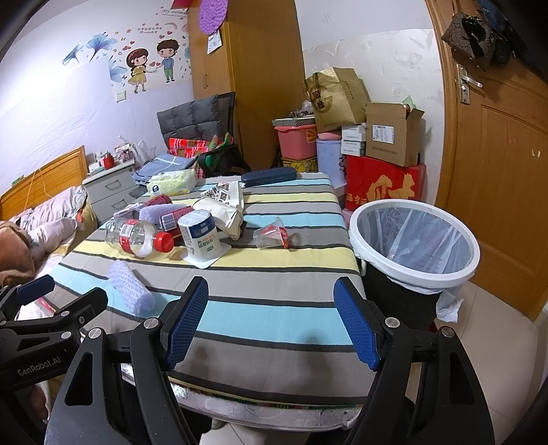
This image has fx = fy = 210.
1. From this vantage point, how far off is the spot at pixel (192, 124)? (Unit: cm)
95 cm
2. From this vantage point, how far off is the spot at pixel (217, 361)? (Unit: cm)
15 cm
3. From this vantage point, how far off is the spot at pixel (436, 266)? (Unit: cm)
33 cm
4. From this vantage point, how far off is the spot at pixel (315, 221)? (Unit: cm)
35 cm
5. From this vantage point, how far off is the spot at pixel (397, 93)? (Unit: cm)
74 cm
